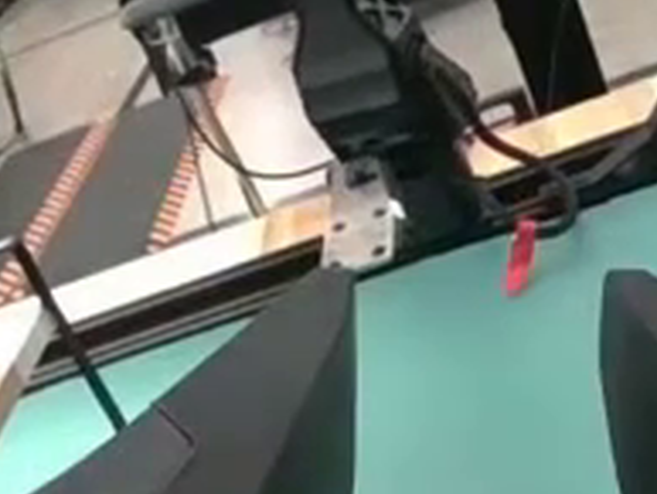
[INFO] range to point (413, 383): 60.4 centimetres
